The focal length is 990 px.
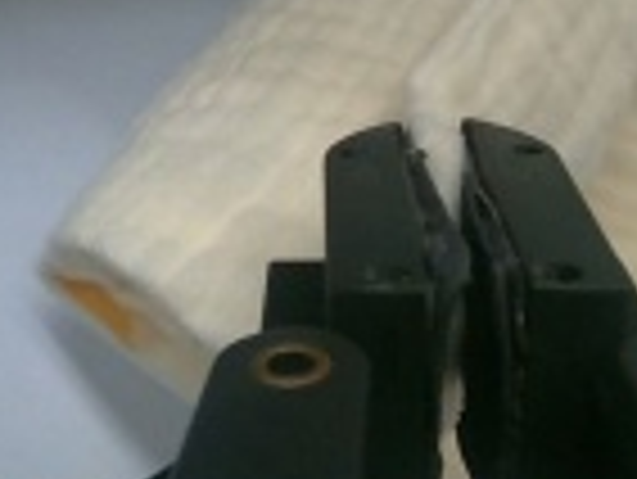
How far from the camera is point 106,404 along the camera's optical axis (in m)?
0.165

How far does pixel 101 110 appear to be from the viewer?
0.642 feet

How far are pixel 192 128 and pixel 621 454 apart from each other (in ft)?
0.293

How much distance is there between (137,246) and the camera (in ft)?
0.429

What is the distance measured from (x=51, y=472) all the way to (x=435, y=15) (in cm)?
9.4

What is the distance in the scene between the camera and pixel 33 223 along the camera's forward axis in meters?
0.185

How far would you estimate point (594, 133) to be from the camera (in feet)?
0.453

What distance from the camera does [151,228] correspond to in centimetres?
13.2

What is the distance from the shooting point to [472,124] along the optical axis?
0.105 metres

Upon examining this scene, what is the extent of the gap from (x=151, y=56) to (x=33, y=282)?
0.053 metres

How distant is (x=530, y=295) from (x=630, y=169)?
97mm

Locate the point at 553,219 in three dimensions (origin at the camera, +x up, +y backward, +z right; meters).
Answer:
(0.002, -0.085, 0.020)

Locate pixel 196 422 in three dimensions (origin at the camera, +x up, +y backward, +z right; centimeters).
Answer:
(-1.2, -6.7, -0.8)

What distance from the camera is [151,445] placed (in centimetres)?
16.1

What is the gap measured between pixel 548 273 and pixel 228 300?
53 mm

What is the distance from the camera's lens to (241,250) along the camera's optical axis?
125mm

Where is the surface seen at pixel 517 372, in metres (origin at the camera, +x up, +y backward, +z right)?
(-0.010, -0.078, 0.016)

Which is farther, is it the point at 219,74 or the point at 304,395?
the point at 219,74

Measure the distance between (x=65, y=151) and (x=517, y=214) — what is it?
126mm

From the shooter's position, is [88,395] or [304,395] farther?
[88,395]
